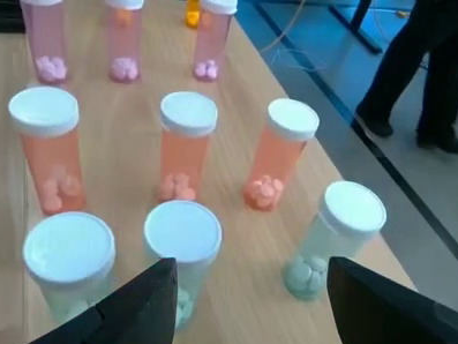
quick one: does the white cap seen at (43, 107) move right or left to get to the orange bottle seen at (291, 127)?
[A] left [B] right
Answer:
B
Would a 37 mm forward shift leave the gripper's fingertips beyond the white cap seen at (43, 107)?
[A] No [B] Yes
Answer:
A
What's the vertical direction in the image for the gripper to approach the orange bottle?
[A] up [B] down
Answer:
A
